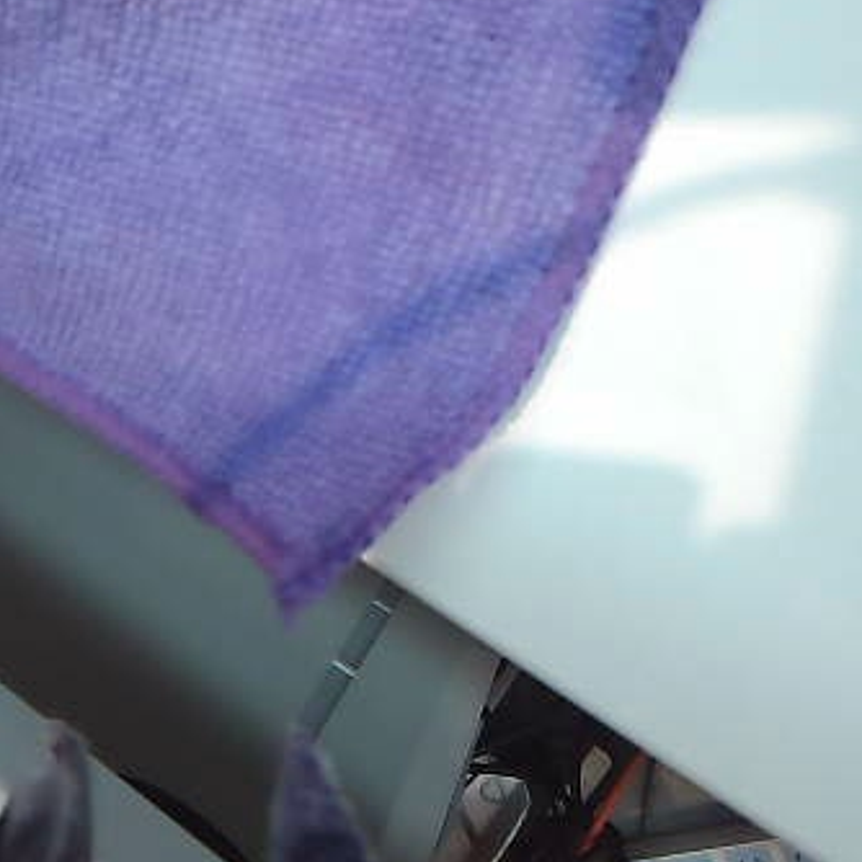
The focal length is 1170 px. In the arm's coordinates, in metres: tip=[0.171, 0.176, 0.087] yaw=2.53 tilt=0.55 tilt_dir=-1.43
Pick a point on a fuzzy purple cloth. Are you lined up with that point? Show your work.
Fuzzy purple cloth: at (200, 32)
Where the gripper would land: (399, 531)
Error right in the picture ≈ -0.031 m
Error up in the picture ≈ 0.060 m
Picture right, in the arm's axes = (cos(yaw), sin(yaw)) = (cos(2.53), sin(2.53)) = (-0.819, 0.574)
Picture up, in the arm's axes = (-sin(yaw), cos(yaw)) = (-0.574, -0.819)
Move = error right × picture right + error up × picture up = -0.031 × (-0.819, 0.574) + 0.060 × (-0.574, -0.819) = (-0.009, -0.067) m
Goal = tip + move = (0.171, 0.176) + (-0.009, -0.067) = (0.162, 0.109) m
Distance to move = √((-0.009)² + (-0.067)²) = 0.068 m
Lined up (within 0.02 m)? 0.068 ≥ 0.02, so no
